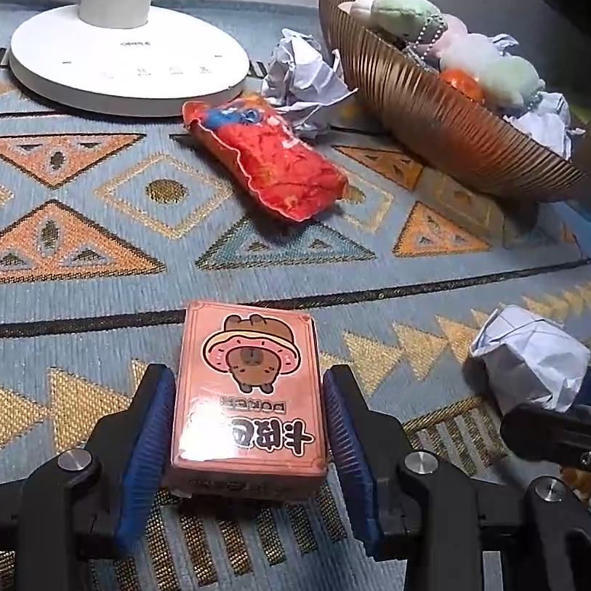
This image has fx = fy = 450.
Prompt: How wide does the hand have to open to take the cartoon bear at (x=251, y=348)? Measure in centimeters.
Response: It's about 2.3 centimeters across.

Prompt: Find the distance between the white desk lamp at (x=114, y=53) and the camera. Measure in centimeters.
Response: It's roughly 24.0 centimeters from the lens.

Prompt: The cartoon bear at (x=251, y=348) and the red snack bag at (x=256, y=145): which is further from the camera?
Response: the red snack bag

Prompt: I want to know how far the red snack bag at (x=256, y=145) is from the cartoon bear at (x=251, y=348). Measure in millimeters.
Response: About 112 millimeters apart.

